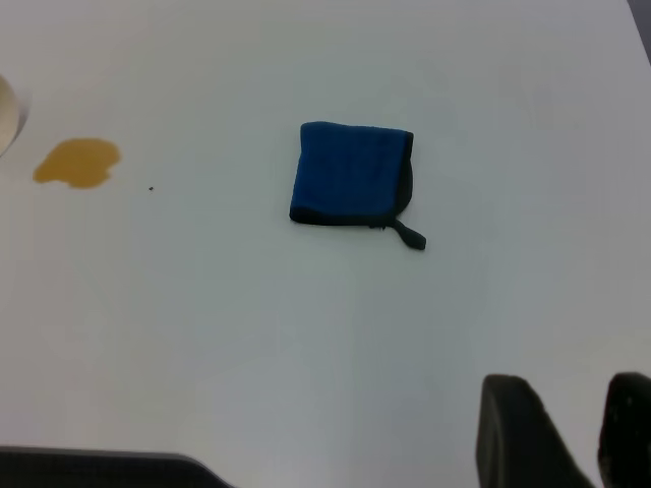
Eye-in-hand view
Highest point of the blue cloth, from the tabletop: 0.8 in.
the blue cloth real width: 3.7 in.
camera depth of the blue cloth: 22.7 in.
